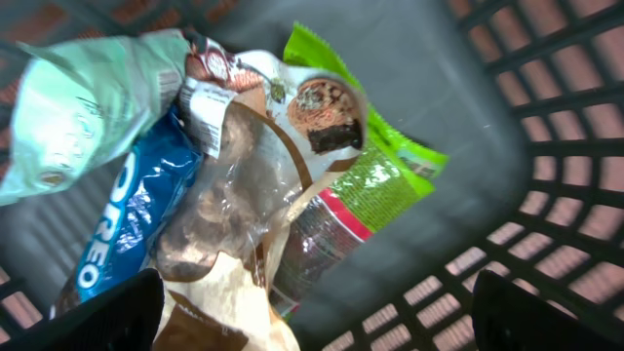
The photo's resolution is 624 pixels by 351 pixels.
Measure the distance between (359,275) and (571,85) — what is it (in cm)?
18.0

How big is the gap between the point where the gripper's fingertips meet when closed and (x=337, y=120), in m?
0.082

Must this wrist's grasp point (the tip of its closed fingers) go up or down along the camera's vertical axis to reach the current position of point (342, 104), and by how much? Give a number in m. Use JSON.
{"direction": "up", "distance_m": 0.067}

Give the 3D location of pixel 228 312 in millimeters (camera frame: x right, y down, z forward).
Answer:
(-50, 80, 185)

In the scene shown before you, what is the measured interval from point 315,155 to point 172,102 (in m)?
0.099

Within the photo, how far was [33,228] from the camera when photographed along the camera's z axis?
235 mm

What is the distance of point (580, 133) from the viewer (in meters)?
0.180

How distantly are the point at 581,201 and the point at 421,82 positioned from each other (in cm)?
12.3

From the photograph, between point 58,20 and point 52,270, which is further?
point 52,270

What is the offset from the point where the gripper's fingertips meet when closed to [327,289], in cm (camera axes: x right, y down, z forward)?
(1.2, 5.4, 15.1)

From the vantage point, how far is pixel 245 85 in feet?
0.553

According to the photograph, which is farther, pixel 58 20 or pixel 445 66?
pixel 445 66

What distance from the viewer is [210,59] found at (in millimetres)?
180

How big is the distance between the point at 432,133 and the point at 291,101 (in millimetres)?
126

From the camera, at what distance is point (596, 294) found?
14.9cm

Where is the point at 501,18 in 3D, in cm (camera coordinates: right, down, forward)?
(10.9, -9.2, 18.2)

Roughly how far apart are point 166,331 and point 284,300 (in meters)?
0.087

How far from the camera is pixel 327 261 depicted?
0.216m

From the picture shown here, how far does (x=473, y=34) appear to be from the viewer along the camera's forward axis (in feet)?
0.682

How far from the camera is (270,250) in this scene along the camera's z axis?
6.93 inches

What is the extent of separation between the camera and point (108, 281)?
0.617 ft

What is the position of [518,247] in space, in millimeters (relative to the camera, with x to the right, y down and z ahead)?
(130, 45, 200)

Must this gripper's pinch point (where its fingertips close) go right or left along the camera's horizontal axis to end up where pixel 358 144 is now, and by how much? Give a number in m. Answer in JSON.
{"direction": "right", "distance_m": 0.022}

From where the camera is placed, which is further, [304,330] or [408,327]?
[304,330]

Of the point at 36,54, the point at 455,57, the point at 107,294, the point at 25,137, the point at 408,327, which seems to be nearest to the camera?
the point at 107,294

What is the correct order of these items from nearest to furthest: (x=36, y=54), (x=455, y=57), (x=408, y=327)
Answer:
1. (x=36, y=54)
2. (x=408, y=327)
3. (x=455, y=57)

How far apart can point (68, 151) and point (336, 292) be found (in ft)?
0.648
